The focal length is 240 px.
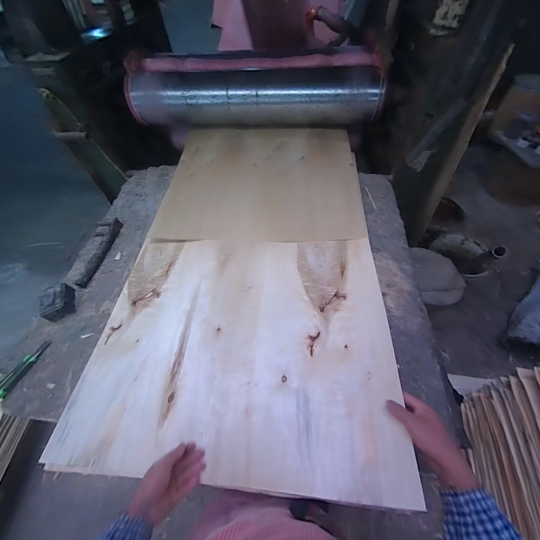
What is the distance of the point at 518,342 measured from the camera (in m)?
1.349

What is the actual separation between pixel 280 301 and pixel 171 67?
1155mm

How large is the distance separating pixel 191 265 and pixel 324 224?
503 mm

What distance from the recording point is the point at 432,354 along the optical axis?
65.6cm

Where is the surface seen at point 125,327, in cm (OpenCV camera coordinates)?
(-44.0, 17.4, 74.0)

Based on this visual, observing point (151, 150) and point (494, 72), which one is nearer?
point (494, 72)

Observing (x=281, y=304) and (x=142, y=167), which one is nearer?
(x=281, y=304)

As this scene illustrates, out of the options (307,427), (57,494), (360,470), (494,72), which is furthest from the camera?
(57,494)

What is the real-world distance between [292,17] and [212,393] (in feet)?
8.188

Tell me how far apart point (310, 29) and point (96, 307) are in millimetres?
2395

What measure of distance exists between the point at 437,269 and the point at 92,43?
184.9 cm

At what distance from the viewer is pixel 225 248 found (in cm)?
86.9

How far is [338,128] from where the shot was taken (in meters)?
1.194

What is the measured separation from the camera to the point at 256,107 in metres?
1.084

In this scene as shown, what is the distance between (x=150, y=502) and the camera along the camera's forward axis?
1.404 feet

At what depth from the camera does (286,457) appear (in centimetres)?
52.1

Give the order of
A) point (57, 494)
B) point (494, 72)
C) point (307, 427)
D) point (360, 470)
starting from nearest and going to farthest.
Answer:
point (360, 470) < point (307, 427) < point (494, 72) < point (57, 494)

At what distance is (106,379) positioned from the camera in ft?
2.151

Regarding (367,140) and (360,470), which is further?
(367,140)

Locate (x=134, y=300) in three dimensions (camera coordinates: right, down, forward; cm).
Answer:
(-43.8, 9.9, 78.6)

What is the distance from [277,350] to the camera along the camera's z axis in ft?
2.176

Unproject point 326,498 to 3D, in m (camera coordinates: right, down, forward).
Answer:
(0.107, 0.433, 0.460)

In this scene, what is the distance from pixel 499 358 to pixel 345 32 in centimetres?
245.9
